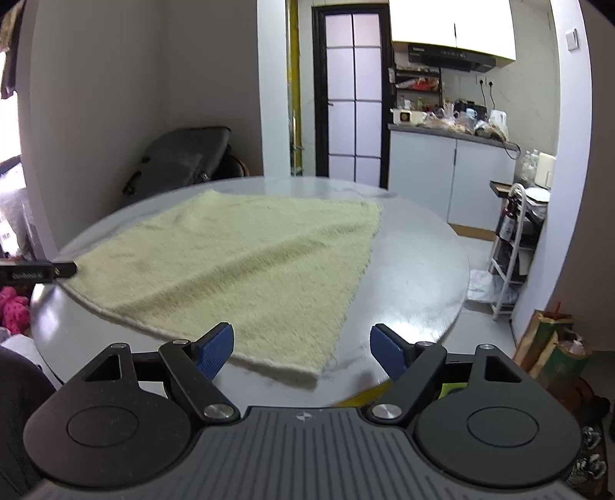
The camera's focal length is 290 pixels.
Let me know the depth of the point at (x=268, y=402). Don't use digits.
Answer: fourteen centimetres
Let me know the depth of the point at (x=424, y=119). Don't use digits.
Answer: one hundred seventy-six centimetres
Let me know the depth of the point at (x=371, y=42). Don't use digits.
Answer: one hundred ninety-four centimetres
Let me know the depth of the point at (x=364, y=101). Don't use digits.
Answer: two hundred twenty-four centimetres
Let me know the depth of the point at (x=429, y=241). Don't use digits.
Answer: thirty-one centimetres
